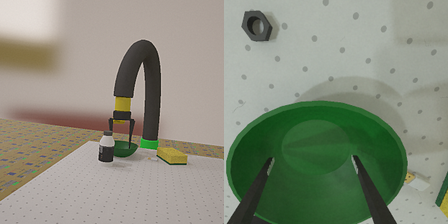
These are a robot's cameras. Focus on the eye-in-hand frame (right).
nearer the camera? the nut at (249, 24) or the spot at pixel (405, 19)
The nut at (249, 24)

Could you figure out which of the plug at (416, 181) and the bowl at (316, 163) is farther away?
The plug

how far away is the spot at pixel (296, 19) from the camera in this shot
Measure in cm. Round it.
~9 cm

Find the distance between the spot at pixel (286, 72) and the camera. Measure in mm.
~101 mm

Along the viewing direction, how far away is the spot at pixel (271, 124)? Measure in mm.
~91 mm

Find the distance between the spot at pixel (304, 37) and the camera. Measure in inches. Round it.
~4 in

